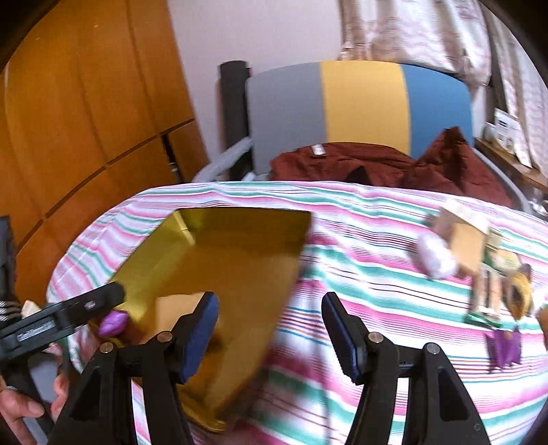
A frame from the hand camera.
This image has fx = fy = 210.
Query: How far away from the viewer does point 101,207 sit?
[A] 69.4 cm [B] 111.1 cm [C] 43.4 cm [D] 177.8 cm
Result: [A]
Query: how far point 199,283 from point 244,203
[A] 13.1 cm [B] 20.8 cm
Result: [B]
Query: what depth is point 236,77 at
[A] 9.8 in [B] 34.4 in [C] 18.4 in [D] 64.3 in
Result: [B]
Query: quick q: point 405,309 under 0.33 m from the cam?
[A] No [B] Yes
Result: [B]
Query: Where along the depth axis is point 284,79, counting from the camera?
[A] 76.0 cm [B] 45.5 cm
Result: [A]
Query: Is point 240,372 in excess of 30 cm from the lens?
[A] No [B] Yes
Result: [A]
